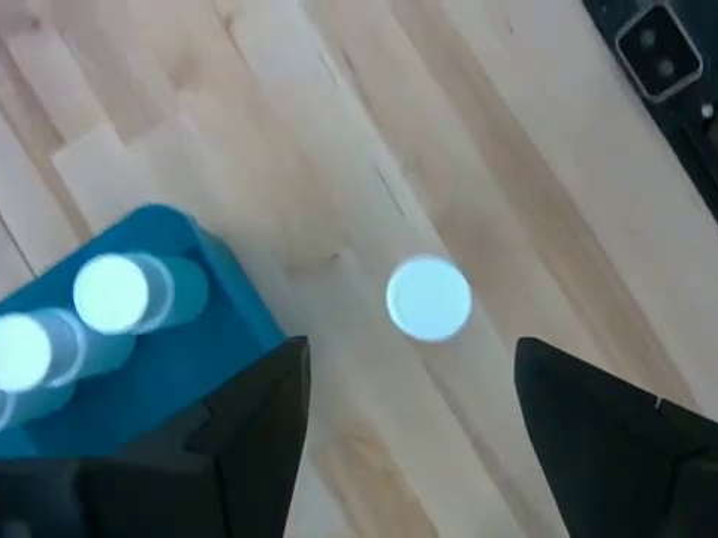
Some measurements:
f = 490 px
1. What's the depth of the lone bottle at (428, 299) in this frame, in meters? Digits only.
0.215
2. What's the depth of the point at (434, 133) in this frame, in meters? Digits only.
0.287
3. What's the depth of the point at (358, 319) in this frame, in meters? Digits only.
0.288
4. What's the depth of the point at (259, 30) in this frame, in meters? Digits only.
0.294
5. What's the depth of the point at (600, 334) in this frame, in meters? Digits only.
0.280
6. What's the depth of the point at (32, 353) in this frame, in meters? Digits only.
0.222
